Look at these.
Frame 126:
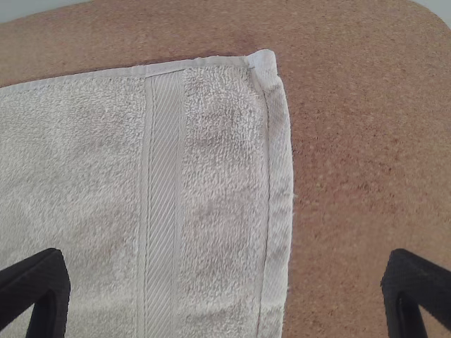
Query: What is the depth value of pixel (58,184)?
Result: About 23.9 cm.
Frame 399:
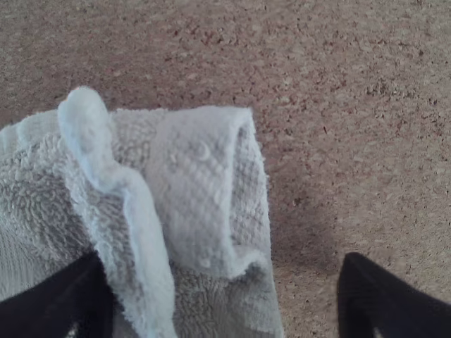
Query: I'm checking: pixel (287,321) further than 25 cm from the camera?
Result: No.
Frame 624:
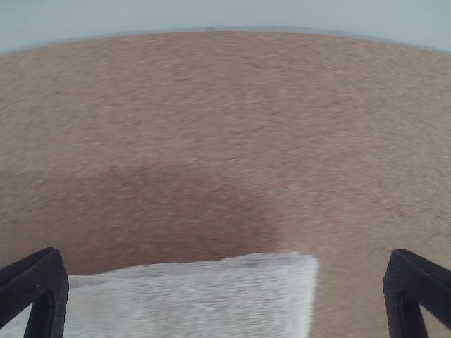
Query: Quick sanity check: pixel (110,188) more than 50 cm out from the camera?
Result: No.
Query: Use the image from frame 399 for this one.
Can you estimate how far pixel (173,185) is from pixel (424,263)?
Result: About 8.3 cm.
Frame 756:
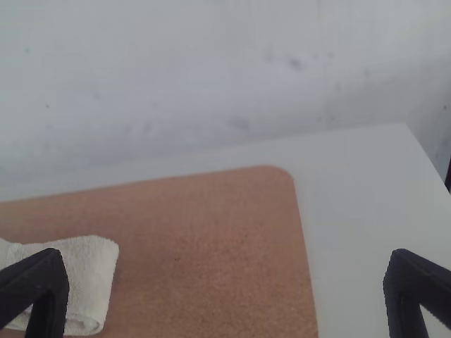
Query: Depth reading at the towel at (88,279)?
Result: About 33.0 cm.
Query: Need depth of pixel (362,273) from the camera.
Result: About 33.0 cm.
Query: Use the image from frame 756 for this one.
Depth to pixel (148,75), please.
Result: About 75.2 cm.
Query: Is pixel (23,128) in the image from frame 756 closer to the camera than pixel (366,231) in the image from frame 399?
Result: No.
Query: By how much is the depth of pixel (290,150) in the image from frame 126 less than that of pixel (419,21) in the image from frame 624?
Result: 3.4 cm.
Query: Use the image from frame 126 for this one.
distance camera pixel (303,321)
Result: About 21.0 cm.
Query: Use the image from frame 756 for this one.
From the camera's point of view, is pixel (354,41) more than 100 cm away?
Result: No.
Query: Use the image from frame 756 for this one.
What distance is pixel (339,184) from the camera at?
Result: About 43.4 cm.
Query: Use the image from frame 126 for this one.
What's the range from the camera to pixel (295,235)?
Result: About 21.5 cm.
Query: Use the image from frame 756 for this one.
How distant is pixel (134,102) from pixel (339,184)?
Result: About 51.2 cm.
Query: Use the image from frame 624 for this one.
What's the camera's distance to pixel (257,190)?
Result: About 22.1 cm.
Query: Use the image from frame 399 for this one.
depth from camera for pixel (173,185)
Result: About 8.1 cm.
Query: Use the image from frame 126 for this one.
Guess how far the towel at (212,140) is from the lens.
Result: About 22.8 cm.
